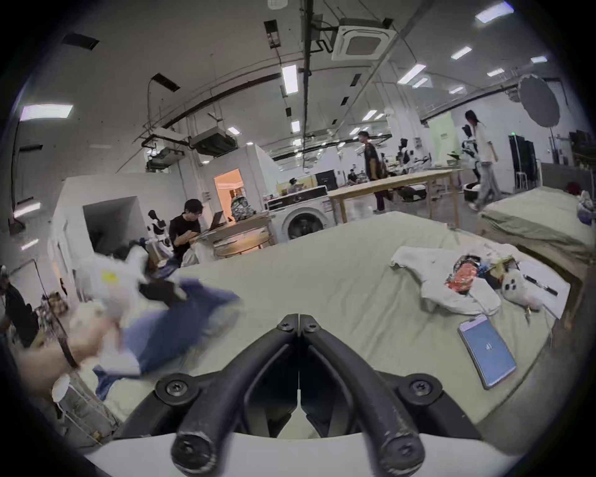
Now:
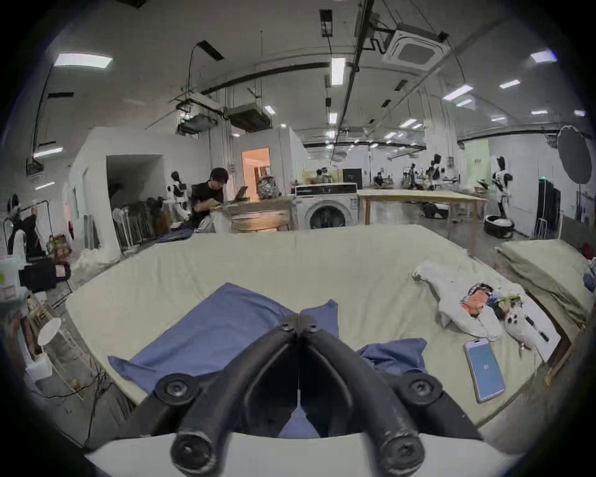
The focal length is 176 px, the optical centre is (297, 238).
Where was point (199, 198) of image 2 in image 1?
[176, 232]
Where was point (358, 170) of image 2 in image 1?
[331, 172]
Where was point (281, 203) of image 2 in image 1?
[257, 221]
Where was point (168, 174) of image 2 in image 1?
[145, 214]
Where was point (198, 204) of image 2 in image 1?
[177, 238]
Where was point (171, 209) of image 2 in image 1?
[155, 248]
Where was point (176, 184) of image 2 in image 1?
[155, 223]
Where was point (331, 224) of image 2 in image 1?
[311, 231]
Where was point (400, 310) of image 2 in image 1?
[380, 305]
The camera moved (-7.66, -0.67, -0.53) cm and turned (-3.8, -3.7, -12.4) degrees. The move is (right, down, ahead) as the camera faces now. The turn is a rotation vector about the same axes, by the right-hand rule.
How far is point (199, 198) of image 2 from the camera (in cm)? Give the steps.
Same point in image 1: (176, 232)
Lens distortion: too large to triangulate
Depth ≈ 181.9 cm
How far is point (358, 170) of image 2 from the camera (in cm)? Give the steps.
Same point in image 1: (331, 172)
Lens distortion: small
Corrected for the turn = (331, 172) rotated by (3.8, 3.7, 12.4) degrees = (359, 168)
Shift in y = 168 - 170 = -2 px, too small to triangulate
Depth ≈ 750.5 cm
